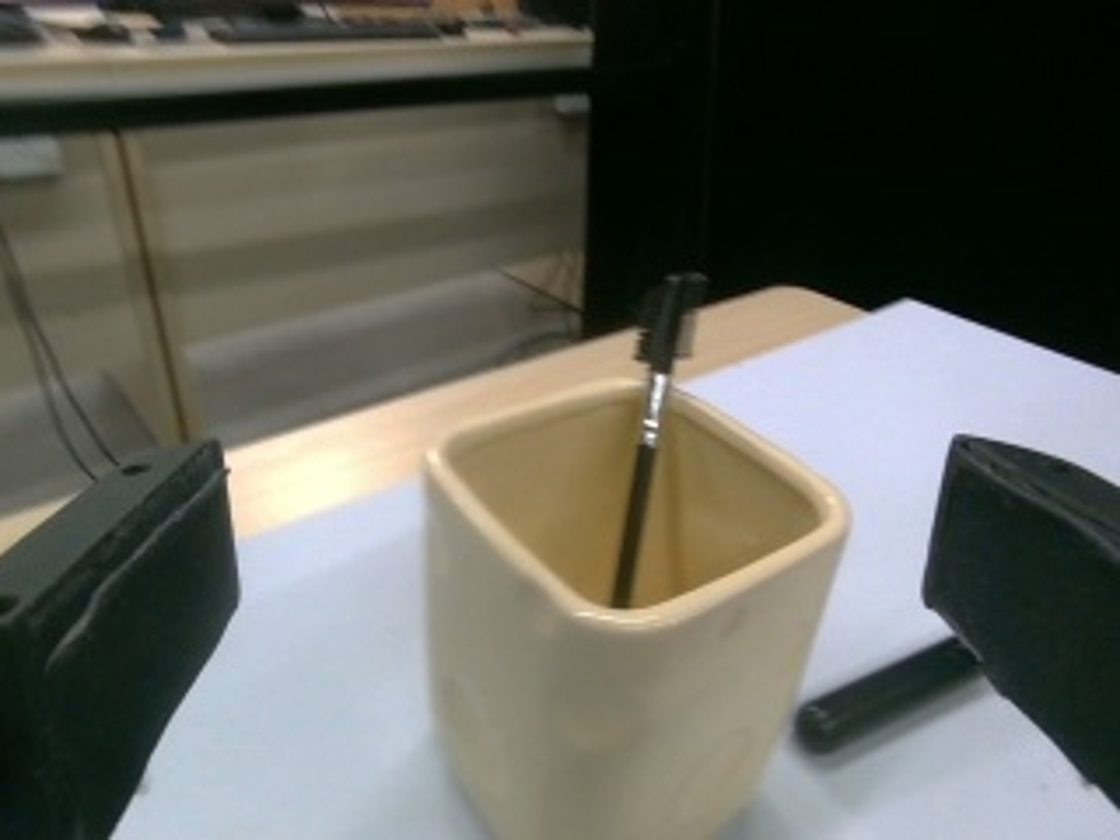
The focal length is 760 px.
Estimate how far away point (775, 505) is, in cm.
19.0
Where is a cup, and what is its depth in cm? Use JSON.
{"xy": [610, 708], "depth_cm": 14.9}
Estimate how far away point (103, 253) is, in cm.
122.1
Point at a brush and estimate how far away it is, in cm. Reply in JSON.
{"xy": [666, 320], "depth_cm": 20.1}
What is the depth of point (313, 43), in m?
1.319
